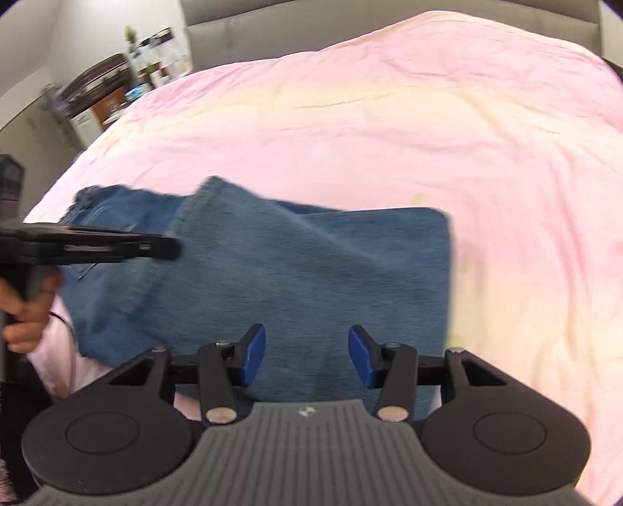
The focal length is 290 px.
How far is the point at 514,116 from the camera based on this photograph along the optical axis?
14.58 inches

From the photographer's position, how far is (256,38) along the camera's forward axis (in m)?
0.918

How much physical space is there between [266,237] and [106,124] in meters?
1.798

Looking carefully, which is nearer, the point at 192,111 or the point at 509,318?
the point at 509,318

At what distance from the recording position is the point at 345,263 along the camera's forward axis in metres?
0.183

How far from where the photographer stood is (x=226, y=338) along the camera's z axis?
168 millimetres

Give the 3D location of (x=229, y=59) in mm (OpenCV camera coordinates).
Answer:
(-350, -887, 1008)

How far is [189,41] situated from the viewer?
3.446 feet

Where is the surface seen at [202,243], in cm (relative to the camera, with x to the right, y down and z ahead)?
(-7.3, -1.3, 19.0)

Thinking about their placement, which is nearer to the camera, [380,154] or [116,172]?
[380,154]

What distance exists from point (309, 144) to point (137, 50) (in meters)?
1.803

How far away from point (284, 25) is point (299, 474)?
49.80 inches

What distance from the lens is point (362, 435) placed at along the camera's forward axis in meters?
0.050

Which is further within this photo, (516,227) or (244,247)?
(516,227)

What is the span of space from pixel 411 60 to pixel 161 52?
150.5cm

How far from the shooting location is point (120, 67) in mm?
1277

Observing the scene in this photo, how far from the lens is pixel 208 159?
1.462ft

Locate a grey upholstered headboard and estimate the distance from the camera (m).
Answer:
[350,23], 0.771 m
